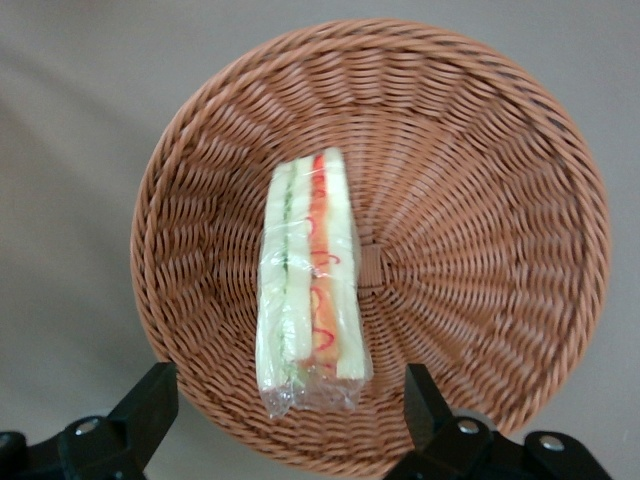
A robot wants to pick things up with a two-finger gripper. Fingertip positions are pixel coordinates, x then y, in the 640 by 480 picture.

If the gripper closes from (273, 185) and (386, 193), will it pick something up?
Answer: No

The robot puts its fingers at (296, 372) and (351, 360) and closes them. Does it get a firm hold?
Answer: No

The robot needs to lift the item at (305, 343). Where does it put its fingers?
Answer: [[235, 332], [385, 297]]

